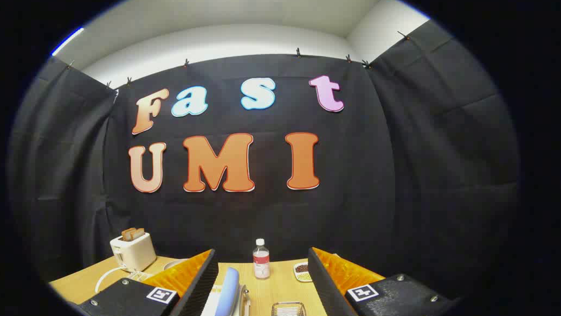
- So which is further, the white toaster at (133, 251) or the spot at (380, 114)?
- The spot at (380, 114), it's more distant.
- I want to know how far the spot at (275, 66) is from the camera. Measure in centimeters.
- It's 92.7 cm away.
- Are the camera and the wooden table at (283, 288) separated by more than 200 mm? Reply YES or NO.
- YES
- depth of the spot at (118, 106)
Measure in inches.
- It's about 31.3 in away.
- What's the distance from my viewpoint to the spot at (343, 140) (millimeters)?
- I'd estimate 862 mm.
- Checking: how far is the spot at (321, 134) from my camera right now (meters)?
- The camera is 0.856 m from the spot at (321, 134).
